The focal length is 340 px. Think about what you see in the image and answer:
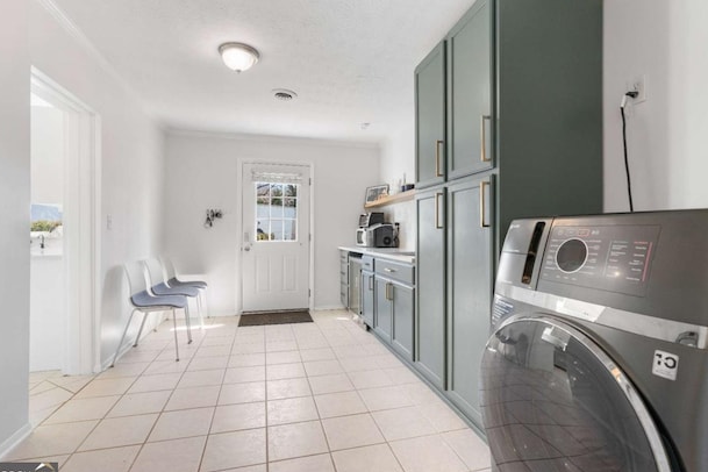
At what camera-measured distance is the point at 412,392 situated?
2.20 meters

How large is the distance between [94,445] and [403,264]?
2.05m

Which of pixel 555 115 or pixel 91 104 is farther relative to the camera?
pixel 91 104

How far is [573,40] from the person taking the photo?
1.61 m

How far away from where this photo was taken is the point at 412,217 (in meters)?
3.85

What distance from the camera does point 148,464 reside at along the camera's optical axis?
1514 mm

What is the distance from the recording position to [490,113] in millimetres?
1573

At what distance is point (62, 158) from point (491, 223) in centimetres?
296

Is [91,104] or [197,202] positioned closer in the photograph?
[91,104]

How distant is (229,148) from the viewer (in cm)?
434

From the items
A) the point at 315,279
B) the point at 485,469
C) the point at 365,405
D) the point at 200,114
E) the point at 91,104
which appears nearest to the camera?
the point at 485,469

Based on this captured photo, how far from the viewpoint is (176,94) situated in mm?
3106

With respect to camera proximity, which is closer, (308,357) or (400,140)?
(308,357)

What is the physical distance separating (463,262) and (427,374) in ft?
2.90

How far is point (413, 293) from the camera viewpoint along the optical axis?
244cm

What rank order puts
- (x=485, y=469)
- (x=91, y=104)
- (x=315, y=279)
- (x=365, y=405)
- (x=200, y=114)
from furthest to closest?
(x=315, y=279) > (x=200, y=114) > (x=91, y=104) > (x=365, y=405) > (x=485, y=469)

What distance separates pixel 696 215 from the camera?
0.70 m

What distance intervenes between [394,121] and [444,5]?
6.31ft

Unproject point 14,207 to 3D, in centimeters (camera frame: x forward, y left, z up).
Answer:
(162, 161, 14)

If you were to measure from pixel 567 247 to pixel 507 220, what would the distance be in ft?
1.78

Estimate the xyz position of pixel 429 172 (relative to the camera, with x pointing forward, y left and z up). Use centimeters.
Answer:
(217, -48, 40)

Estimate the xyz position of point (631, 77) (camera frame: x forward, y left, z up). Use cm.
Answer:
(150, -123, 70)

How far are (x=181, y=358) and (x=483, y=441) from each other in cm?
235
